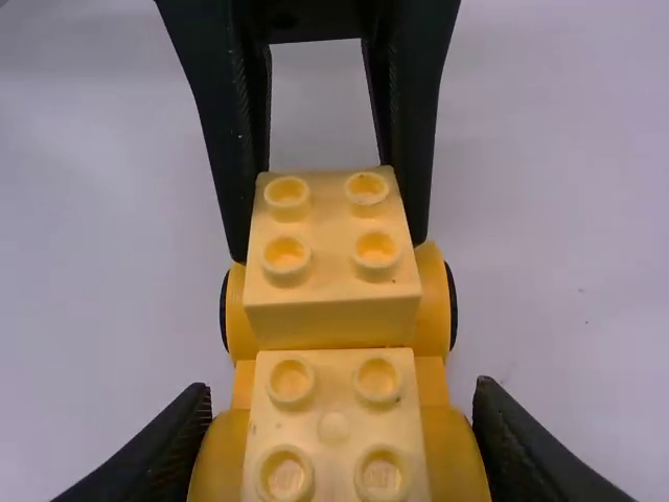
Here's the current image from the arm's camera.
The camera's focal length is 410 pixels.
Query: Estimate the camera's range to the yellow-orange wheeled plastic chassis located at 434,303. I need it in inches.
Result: 3.8
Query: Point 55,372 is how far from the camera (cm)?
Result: 12.5
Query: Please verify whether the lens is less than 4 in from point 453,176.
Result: No
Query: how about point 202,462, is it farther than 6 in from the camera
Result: No
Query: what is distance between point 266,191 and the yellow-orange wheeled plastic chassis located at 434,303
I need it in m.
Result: 0.046
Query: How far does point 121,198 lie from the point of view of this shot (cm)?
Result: 17.3
